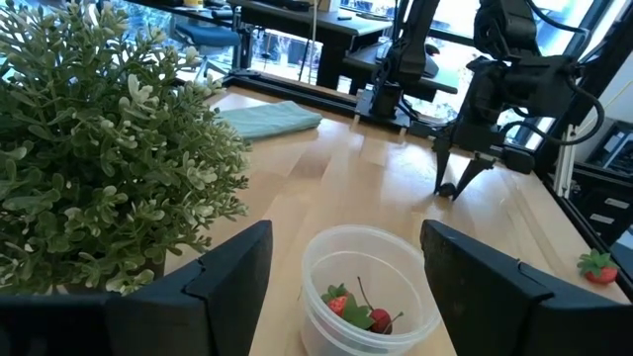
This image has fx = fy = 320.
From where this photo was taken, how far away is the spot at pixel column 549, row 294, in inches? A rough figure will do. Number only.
2
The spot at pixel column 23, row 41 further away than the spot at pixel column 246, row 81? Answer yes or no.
No
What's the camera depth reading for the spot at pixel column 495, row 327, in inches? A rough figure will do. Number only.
3
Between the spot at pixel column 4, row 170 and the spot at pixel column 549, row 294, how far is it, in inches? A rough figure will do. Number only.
8
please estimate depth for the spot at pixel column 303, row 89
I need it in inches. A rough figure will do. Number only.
32
